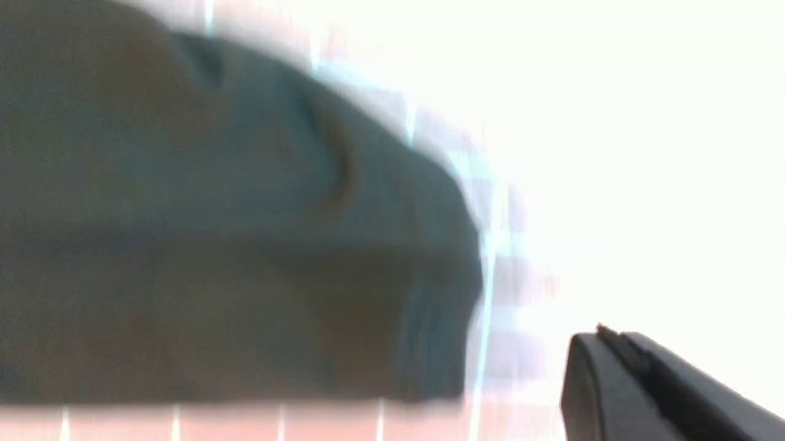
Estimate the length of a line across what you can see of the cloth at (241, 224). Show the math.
Real size ≈ 16.1 cm
Edges: (241, 46), (241, 399)
Size in pixels = 399 - 46 = 353 px
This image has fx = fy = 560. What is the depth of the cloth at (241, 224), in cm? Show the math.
Depth = focal length * real size / size in pixels = 560 * 16.1 / 353 = 25.5 cm
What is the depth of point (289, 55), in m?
0.253
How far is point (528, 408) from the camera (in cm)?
28.5
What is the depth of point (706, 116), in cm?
28.9
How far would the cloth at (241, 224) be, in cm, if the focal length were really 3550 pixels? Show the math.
Depth = focal length * real size / size in pixels = 3550 * 16.1 / 353 = 161.9 cm
